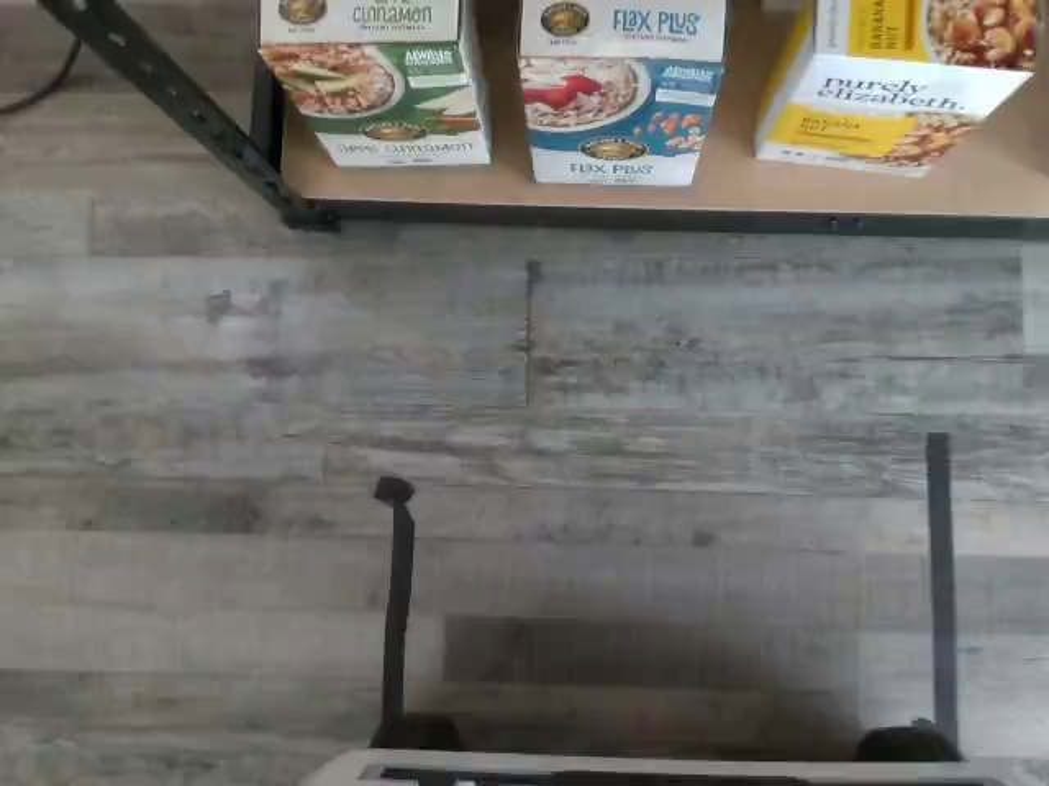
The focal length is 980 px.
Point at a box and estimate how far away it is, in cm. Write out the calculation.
Location: (620, 77)
Endpoints: (523, 93), (717, 93)
Apparent size = 717 - 523 = 194 px
Physical size ≈ 12.3 cm
Distance from the camera = focal length × physical size / apparent size = 980 × 12.3 / 194 = 62.1 cm
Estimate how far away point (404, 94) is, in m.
0.66
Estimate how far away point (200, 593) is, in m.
0.87
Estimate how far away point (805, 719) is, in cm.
83.1
